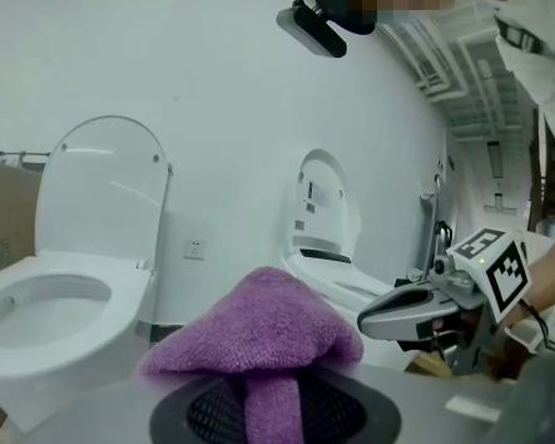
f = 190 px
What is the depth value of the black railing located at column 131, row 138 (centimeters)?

No black railing in view

Does this frame include the cloth?

Yes

camera to point column 432, row 312 distance pls
Use centimeters.

~14.3 cm

